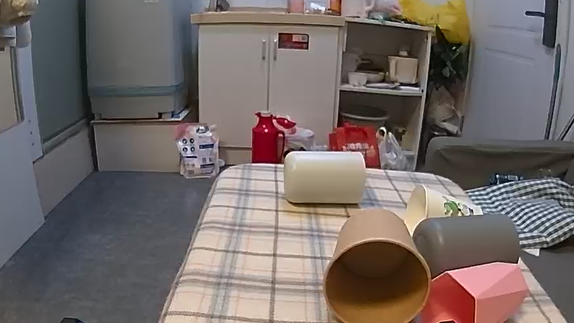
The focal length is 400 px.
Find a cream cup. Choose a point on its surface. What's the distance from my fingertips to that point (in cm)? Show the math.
Where the fingertips would meet: pixel (258, 313), depth ~ 13.1 cm
Cream cup: pixel (324, 176), depth ~ 50.5 cm
Forward = object depth - fingertip depth = 50.5 - 13.1 = 37.4 cm
Right of the fingertips ~ 8.4 cm
Down from the fingertips ~ -7.4 cm
Total distance = sqrt(forward**2 + right**2 + down**2) = sqrt(37.4**2 + 8.4**2 + (-7.4)**2) = 39.0 cm
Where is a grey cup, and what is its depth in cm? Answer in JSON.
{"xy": [469, 240], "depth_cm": 34.1}
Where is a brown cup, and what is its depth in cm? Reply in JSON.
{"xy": [376, 271], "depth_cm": 35.5}
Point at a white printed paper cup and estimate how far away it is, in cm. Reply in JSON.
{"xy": [437, 204], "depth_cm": 40.7}
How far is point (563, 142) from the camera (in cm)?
103.8
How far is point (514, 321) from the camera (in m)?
0.316
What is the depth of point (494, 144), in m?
1.064
